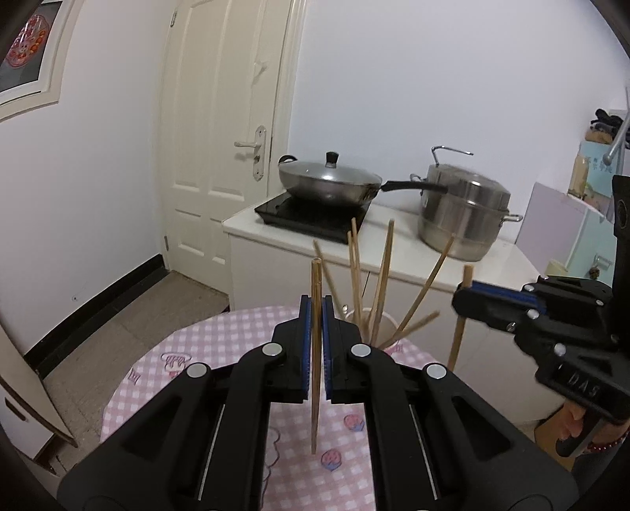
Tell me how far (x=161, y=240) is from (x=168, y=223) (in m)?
0.182

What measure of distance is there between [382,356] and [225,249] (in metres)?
0.644

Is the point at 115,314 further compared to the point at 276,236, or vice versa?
the point at 115,314

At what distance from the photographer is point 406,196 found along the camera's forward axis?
0.922 m

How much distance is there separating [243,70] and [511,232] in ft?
4.655

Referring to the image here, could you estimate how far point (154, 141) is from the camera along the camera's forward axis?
3.920 ft

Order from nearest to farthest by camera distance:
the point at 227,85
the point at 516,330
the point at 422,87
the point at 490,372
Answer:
the point at 516,330 < the point at 490,372 < the point at 422,87 < the point at 227,85

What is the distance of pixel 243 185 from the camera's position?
1.132 m

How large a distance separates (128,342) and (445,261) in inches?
59.57

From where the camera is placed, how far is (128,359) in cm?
85.9

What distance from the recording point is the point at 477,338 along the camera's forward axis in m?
0.518

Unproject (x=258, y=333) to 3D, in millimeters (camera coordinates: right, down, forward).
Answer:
(-105, 161, 401)

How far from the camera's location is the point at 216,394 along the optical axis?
62 millimetres

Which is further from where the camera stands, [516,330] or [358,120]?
[358,120]

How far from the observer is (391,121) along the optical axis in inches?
32.21

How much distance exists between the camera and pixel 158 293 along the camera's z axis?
1.353 metres

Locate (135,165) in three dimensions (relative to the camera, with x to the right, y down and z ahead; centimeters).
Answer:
(-114.2, -48.6, 116.0)

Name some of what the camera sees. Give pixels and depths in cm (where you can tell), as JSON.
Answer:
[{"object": "upright wooden chopstick", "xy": [315, 393]}, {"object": "white counter", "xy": [397, 253], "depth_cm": 59.9}, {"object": "pink checked table", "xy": [197, 354], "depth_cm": 33.4}, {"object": "pink cup", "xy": [388, 328], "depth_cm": 31.8}, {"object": "lidded wok", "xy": [329, 185], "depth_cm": 60.4}, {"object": "steel pot", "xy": [465, 220], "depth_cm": 55.7}]
